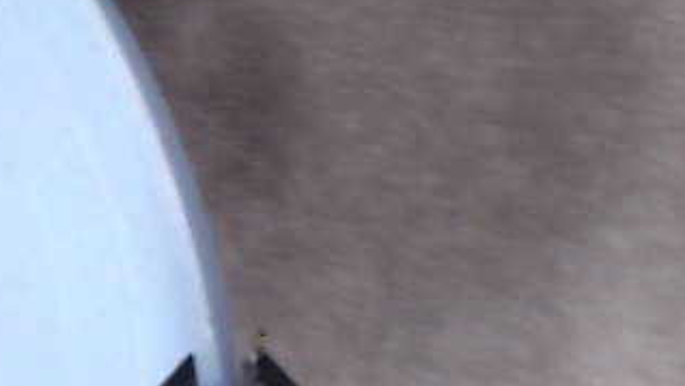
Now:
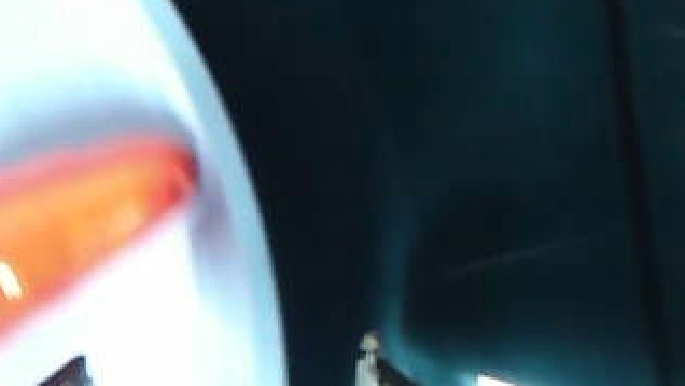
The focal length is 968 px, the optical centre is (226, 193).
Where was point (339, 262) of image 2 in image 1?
out of view
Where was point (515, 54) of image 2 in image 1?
out of view
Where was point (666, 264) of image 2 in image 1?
out of view
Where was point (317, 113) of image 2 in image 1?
out of view
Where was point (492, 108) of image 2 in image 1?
out of view
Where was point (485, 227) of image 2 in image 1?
out of view
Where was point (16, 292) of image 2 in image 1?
out of view
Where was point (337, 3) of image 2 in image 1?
out of view
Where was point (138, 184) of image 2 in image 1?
out of view
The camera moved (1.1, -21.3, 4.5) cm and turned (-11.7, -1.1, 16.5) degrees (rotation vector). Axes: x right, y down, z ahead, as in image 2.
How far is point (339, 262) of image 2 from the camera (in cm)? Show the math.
Same point in image 1: out of view, so can't triangulate
Depth by eye: about 14.8 cm
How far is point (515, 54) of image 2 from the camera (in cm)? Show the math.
Same point in image 1: out of view, so can't triangulate
Depth by eye: about 12.9 cm
